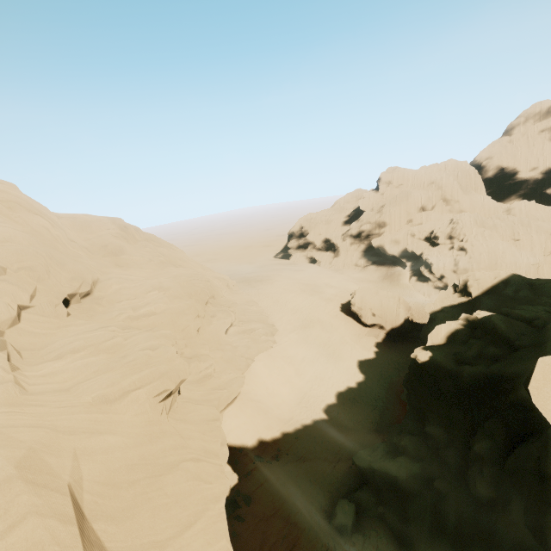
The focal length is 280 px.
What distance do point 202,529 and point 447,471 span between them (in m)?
14.1

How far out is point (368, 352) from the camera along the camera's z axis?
37812 mm

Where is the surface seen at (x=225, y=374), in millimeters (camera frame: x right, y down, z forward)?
(-4616, 9035, 25250)

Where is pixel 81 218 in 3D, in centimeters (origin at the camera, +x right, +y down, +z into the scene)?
(-2005, -591, 2845)

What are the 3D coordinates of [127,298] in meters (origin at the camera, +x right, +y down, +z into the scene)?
(-12.30, 1.90, 22.95)

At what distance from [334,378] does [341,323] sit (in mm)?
12348

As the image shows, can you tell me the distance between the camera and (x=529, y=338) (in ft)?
55.2

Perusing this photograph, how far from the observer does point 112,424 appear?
12.1m

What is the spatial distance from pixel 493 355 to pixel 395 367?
18.9m

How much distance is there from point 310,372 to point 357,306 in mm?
16039

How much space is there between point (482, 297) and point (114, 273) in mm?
37937

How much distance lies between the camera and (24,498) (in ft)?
20.9

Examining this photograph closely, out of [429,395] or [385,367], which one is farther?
[385,367]

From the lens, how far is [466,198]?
73.5m

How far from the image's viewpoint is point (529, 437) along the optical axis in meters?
14.5

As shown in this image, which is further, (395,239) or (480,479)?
(395,239)

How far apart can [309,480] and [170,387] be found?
41.1 ft

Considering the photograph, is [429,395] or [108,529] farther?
[429,395]

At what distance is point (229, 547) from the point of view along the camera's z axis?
11.0 meters

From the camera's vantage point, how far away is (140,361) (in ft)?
50.2

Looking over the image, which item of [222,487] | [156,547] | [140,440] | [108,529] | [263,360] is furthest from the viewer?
[263,360]

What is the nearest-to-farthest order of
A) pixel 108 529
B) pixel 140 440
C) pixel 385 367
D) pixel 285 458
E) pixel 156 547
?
1. pixel 108 529
2. pixel 156 547
3. pixel 140 440
4. pixel 285 458
5. pixel 385 367

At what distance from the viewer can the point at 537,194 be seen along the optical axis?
78812mm
